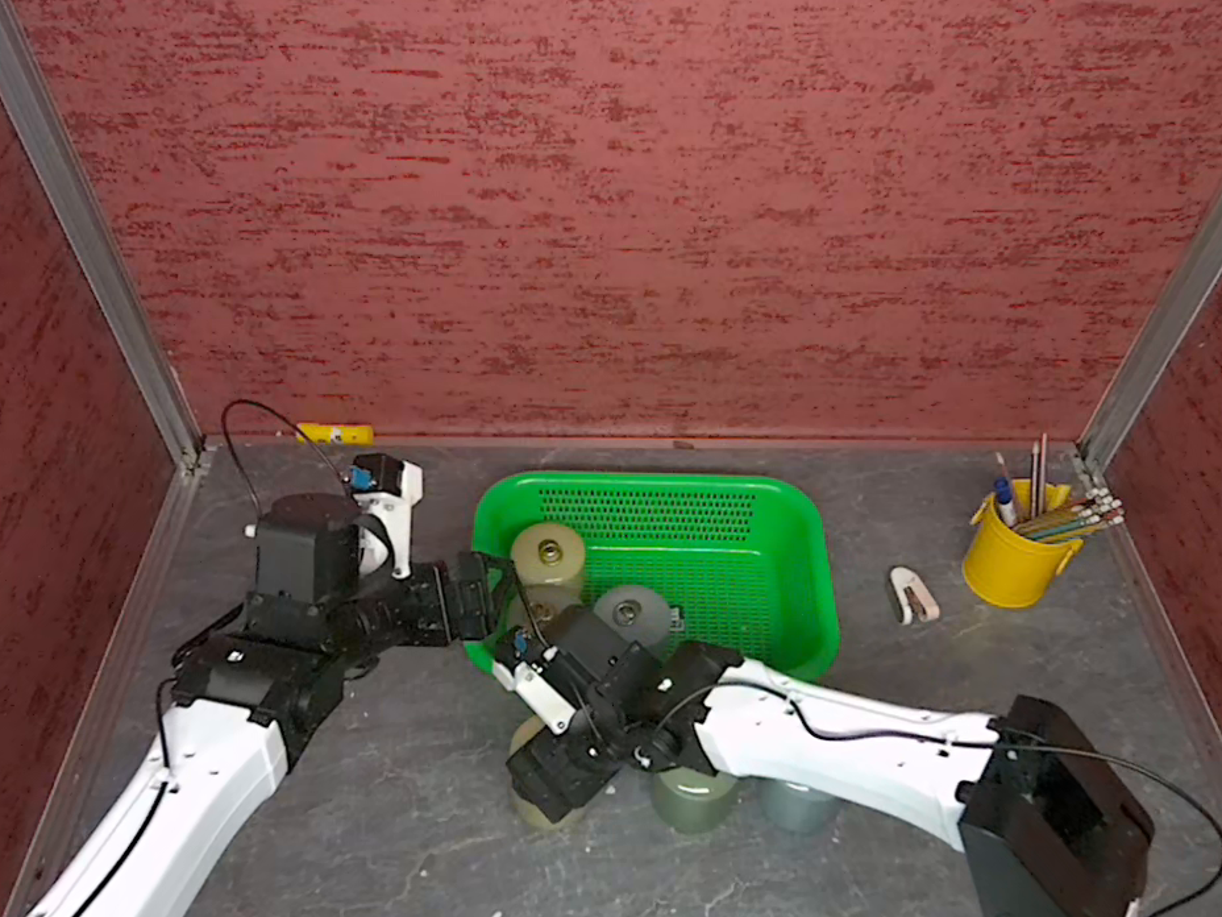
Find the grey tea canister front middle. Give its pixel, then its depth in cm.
(649, 615), 95.3 cm
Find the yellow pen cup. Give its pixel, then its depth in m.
(1013, 563), 1.026 m
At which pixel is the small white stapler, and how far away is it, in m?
(905, 583), 1.073 m
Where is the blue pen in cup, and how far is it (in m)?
(1004, 493), 1.032 m
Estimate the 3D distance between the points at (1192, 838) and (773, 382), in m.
0.661
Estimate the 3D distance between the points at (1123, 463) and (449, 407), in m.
0.879
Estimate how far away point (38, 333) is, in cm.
95.1
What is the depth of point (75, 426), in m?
1.015
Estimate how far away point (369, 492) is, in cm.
70.4
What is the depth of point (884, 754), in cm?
53.3
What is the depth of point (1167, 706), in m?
1.009
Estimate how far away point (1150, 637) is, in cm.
107.1
